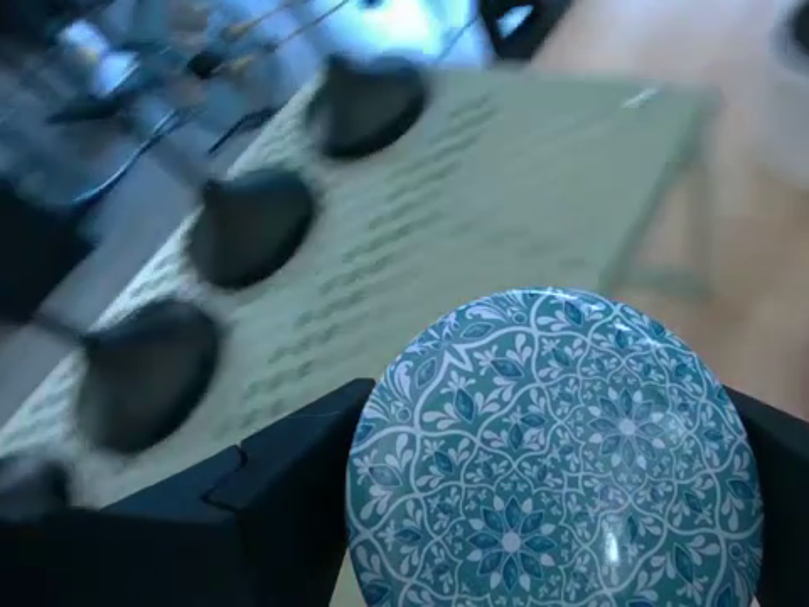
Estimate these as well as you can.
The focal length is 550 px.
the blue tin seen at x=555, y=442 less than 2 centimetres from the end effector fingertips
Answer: no
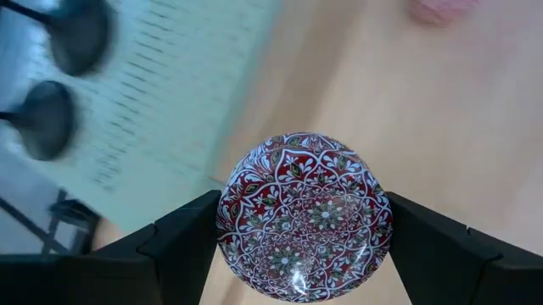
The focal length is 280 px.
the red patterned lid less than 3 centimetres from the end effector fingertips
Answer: yes
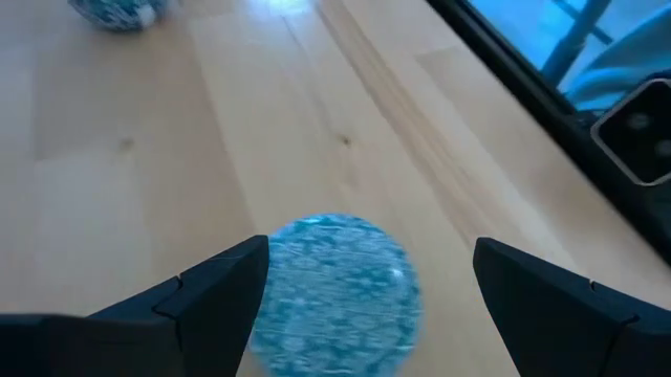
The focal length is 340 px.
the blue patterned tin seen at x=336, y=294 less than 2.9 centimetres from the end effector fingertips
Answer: yes
